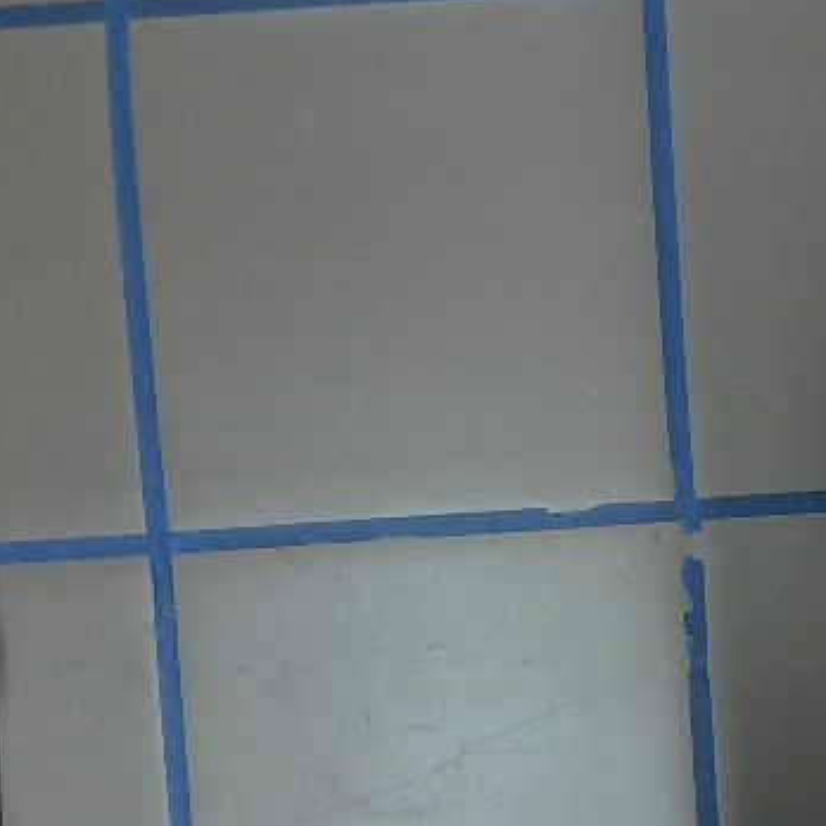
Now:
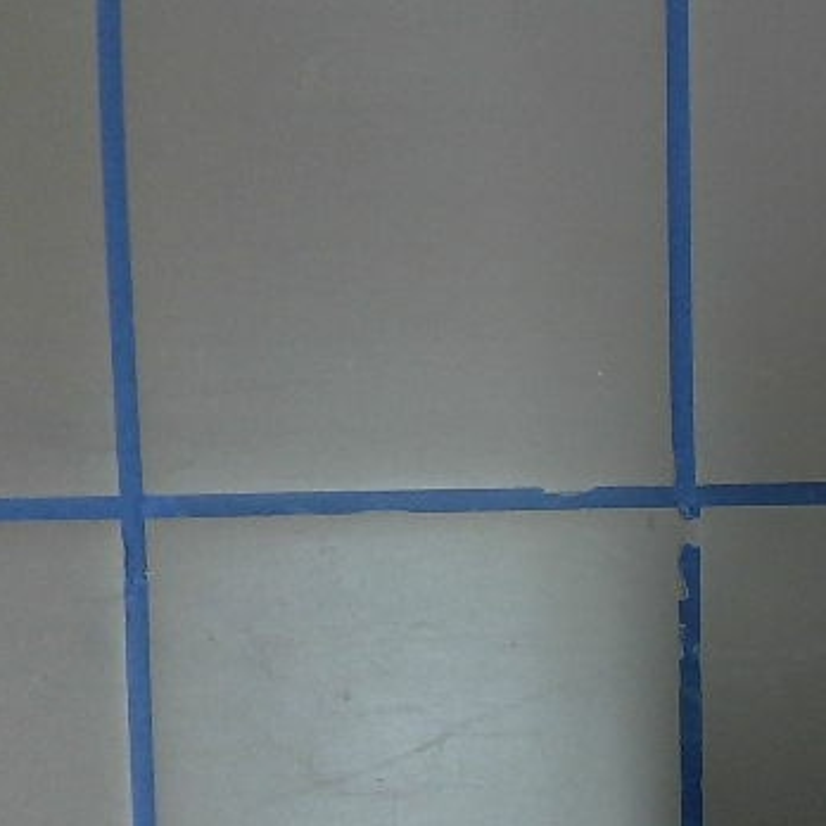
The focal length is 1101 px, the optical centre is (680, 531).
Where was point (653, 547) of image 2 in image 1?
[657, 561]
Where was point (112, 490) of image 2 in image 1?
[139, 528]
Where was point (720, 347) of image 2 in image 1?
[713, 364]
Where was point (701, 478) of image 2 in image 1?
[700, 491]
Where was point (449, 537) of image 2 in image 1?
[460, 560]
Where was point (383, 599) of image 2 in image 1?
[399, 623]
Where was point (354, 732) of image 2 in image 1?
[377, 753]
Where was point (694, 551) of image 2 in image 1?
[697, 564]
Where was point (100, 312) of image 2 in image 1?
[124, 361]
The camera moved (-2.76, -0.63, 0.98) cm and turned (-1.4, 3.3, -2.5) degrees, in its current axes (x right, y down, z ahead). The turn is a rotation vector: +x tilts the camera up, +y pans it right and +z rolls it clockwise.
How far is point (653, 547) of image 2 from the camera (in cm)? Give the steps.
Match in image 1: (657, 561)
Lens distortion: small
Without the rotation = (657, 561) rotated by (1.4, -3.3, 2.5) degrees = (593, 532)
Disparity in x = 593 - 653 = -60 px
Pixels from centre = 593 - 680 = -87 px
Depth = (focal length * move right - pixels from centre * move ahead) / disparity = (1101 * (-2.76) - (-87) * 0.98) / (-60) = (-3038.76 - (-85.26)) / (-60) = -2953.5 / (-60) = 49.2 cm
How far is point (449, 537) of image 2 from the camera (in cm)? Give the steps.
Match in image 1: (460, 560)
Lens distortion: small
Without the rotation = (460, 560) rotated by (1.4, -3.3, 2.5) degrees = (393, 522)
Disparity in x = 393 - 449 = -56 px
Pixels from centre = 393 - 680 = -287 px
Depth = (focal length * move right - pixels from centre * move ahead) / disparity = (1101 * (-2.76) - (-287) * 0.98) / (-56) = (-3038.76 - (-281.26)) / (-56) = -2757.5 / (-56) = 49.2 cm
